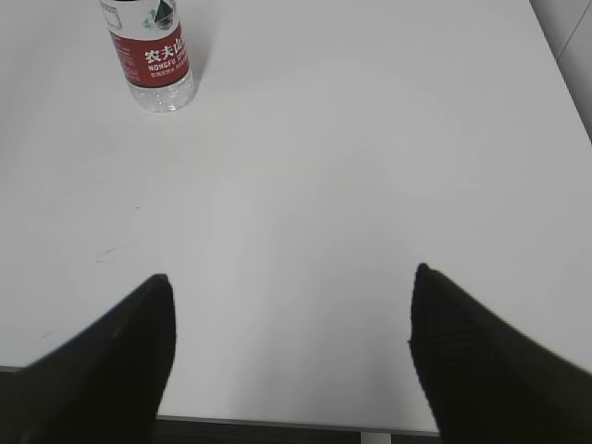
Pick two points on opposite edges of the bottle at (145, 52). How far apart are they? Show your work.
Real size ≈ 6.0 cm
Endpoints: (119, 59), (184, 44)
Size in the image = √((184 - 119)² + (59 - 44)²) = 67 px
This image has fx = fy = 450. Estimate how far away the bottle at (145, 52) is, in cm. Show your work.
Depth = focal length × real size / size in the image = 450 × 6.0 / 67 = 40.3 cm
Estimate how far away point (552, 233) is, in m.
0.40
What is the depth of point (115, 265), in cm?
36.5
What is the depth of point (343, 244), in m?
0.38
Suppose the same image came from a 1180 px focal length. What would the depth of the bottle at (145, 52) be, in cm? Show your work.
Depth = focal length × real size / size in the image = 1180 × 6.0 / 67 = 105.7 cm
